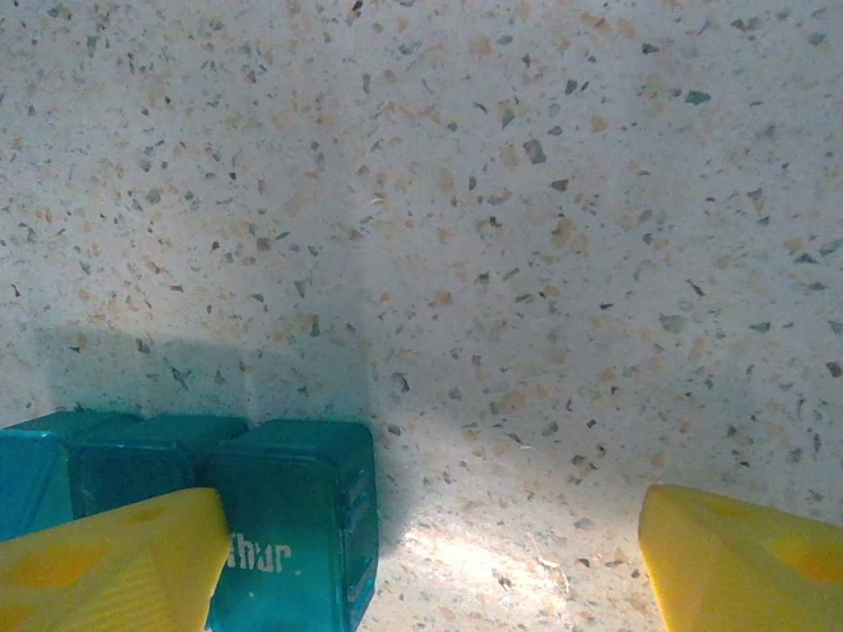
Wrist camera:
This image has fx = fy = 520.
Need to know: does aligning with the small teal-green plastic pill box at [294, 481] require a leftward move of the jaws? Yes.
